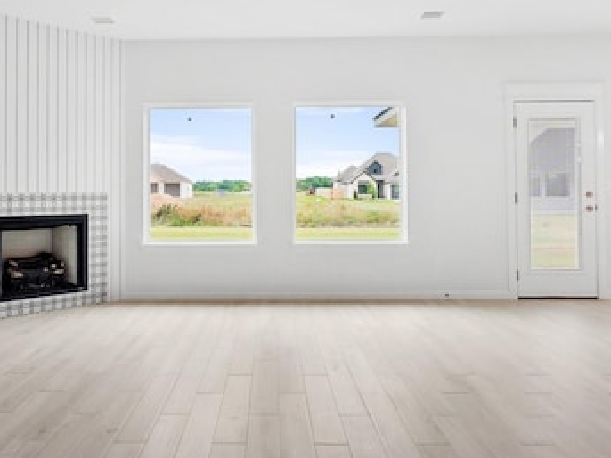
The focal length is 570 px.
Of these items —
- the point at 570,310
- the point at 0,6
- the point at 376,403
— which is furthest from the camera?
the point at 570,310

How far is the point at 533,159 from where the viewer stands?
20.4ft

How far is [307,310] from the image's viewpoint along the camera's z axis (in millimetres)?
5528

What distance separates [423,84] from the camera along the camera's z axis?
6.12 metres

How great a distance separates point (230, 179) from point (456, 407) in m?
3.76

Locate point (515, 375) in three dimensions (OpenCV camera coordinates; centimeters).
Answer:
(127, 88, 368)

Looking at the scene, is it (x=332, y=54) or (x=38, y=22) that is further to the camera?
(x=332, y=54)

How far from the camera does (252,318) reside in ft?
16.9

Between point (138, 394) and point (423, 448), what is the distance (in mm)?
1547

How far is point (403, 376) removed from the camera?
141 inches

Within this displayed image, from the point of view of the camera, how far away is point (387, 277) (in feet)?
20.2

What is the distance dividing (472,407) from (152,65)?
462cm

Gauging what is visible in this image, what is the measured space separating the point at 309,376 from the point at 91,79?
387cm

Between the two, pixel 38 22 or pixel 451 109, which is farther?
pixel 451 109

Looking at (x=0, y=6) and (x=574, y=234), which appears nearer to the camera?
(x=0, y=6)

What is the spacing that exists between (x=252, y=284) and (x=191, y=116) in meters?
1.94

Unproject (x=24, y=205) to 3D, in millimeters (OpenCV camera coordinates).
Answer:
(-2658, -219, 5121)

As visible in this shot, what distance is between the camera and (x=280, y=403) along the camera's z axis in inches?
121

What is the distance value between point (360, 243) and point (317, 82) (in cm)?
178

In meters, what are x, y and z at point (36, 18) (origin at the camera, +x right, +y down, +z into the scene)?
(-2.51, -1.96, 4.95)

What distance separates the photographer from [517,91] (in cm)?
614

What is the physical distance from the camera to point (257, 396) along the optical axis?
3179mm

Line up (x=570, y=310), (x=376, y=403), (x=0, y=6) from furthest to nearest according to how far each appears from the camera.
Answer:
(x=570, y=310)
(x=0, y=6)
(x=376, y=403)
